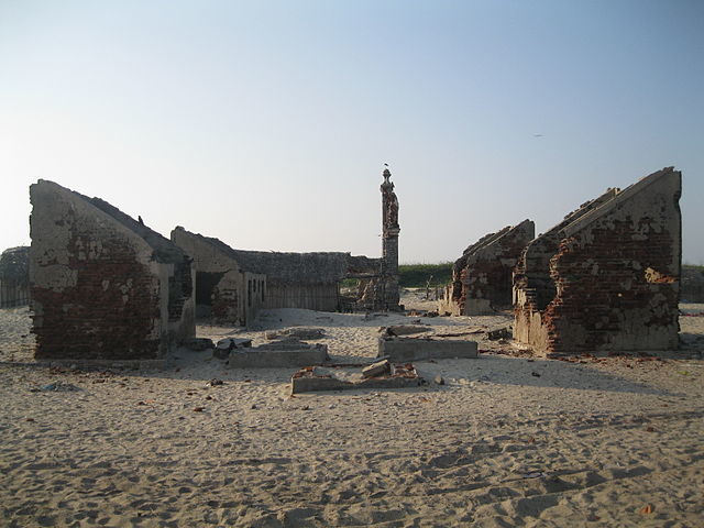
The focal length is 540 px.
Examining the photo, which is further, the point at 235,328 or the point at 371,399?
the point at 235,328

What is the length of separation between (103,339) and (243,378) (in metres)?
3.03

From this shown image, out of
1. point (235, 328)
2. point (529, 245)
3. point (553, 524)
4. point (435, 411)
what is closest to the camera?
point (553, 524)

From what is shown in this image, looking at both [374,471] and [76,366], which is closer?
[374,471]

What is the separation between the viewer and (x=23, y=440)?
18.7 feet

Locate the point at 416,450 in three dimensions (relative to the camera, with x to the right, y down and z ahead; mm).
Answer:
(641, 1858, 5402)

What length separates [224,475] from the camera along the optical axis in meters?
4.86

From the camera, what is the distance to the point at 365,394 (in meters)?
7.71

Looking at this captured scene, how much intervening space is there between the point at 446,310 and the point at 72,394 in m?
15.8

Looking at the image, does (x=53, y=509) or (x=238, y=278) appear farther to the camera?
(x=238, y=278)

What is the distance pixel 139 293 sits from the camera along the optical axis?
33.4 ft

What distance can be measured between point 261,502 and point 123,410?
11.4ft

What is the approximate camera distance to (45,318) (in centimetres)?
1019

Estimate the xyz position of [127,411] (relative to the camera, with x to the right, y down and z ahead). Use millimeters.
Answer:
(-2901, 1908, 6992)

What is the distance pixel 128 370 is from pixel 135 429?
13.4 feet

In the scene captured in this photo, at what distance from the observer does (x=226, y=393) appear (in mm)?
8141

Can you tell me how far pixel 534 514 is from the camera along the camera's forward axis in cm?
420

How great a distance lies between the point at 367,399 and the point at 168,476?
123 inches

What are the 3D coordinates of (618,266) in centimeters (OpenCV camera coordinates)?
(519, 5, 1055)

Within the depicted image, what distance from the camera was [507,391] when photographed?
7730 millimetres

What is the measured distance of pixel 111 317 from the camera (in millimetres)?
10164

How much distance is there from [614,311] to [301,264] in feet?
59.9

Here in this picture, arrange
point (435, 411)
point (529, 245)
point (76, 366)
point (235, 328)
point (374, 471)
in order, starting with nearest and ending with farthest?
point (374, 471)
point (435, 411)
point (76, 366)
point (529, 245)
point (235, 328)
